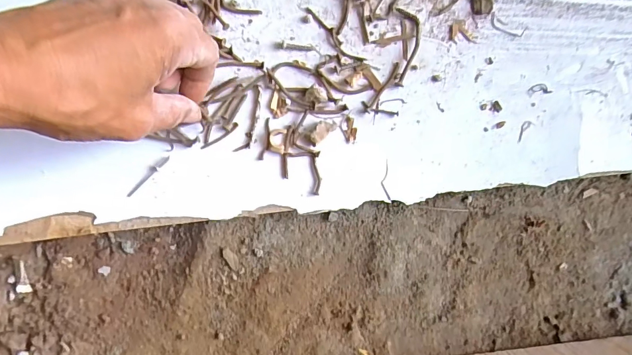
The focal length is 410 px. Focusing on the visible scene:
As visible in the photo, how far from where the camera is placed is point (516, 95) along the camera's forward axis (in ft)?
1.108

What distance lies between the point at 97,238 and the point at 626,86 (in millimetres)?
460

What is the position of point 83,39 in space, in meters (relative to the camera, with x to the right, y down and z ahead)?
(-0.110, -0.066, 0.194)

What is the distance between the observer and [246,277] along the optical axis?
33.3 centimetres

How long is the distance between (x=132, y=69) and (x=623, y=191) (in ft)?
1.362

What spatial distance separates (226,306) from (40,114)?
0.209 metres

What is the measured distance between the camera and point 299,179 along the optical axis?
12.48 inches

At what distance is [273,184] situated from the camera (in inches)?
12.38

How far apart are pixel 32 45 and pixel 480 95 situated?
30.2cm

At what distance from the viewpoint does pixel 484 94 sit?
0.334 meters

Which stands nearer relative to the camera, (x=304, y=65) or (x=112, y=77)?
(x=112, y=77)

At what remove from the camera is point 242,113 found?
30.7 cm

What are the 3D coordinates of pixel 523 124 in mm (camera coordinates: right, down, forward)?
(172, -44, 338)

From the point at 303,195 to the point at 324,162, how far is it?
0.031 metres

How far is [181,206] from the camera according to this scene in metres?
0.304

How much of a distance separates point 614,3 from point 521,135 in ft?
0.454

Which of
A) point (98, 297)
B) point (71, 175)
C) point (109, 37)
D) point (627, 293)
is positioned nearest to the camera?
point (109, 37)

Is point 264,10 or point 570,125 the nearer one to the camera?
point 264,10

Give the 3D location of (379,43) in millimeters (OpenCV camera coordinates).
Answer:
(50, -105, 321)

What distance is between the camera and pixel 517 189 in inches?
14.12

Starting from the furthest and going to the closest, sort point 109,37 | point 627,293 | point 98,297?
point 627,293 → point 98,297 → point 109,37

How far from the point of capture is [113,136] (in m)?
0.221
